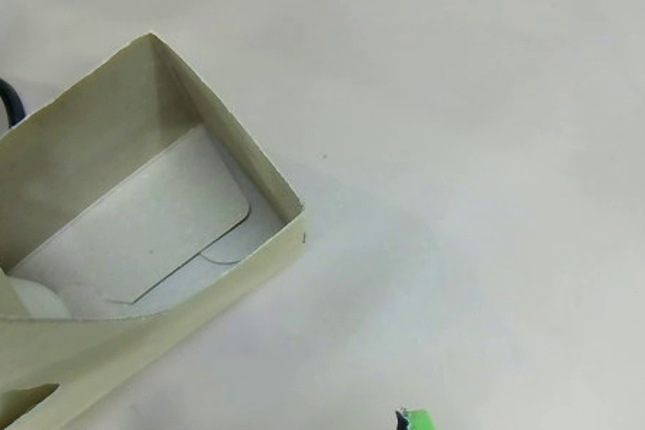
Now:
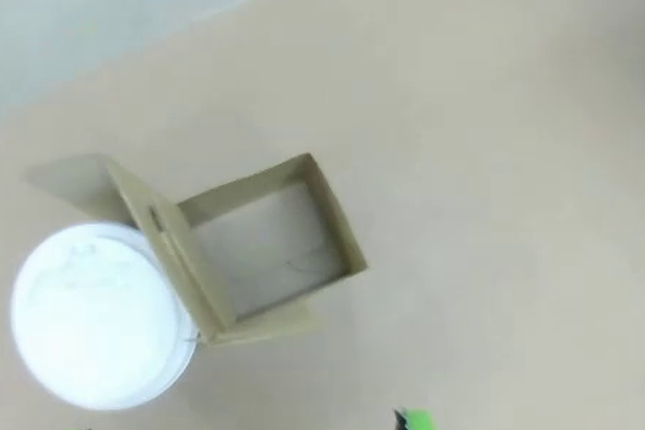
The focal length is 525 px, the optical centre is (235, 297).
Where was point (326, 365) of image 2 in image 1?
[298, 408]
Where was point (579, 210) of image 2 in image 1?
[626, 81]
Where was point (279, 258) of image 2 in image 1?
[186, 251]
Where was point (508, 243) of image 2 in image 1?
[544, 146]
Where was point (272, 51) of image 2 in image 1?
out of view
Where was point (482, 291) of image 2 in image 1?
[526, 229]
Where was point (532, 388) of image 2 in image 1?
[637, 365]
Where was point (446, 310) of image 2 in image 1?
[477, 273]
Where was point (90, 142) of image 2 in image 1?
out of view
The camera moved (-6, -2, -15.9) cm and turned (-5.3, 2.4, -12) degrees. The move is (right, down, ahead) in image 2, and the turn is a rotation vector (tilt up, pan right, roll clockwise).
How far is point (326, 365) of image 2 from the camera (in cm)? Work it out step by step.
In image 1: (298, 408)
Lens distortion: small
With the camera's turn undone = (298, 408) rotated by (5.3, -2.4, 12) degrees = (256, 366)
Disparity in x = 256 − 326 = -70 px
Pixels from centre = 256 − 235 = 21 px
Depth = (focal length × move right − pixels from centre × move ahead) ÷ disparity = (525 × (-6) − 21 × (-15.9)) ÷ (-70) = (-3150 − (-333.9)) ÷ (-70) = -2816.1 ÷ (-70) = 40.2 cm
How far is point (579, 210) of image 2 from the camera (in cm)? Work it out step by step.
In image 1: (626, 81)
Lens distortion: too large to triangulate
Depth ≈ 37.7 cm
